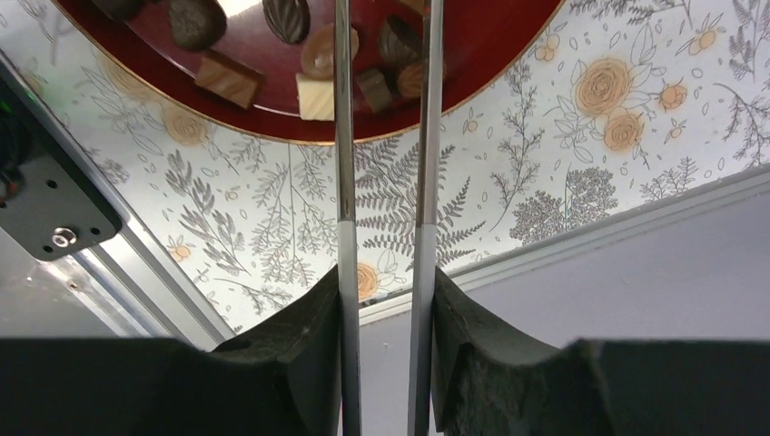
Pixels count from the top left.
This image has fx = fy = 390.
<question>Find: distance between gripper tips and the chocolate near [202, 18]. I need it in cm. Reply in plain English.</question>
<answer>The straight-line distance between the gripper tips and the chocolate near [202, 18] is 17.3 cm.</answer>
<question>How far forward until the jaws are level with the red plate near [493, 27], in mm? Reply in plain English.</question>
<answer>The approach-axis offset between the TCP and the red plate near [493, 27] is 165 mm.</answer>
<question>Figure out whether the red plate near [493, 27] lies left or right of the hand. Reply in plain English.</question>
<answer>Relative to the end effector, the red plate near [493, 27] falls on the right.</answer>
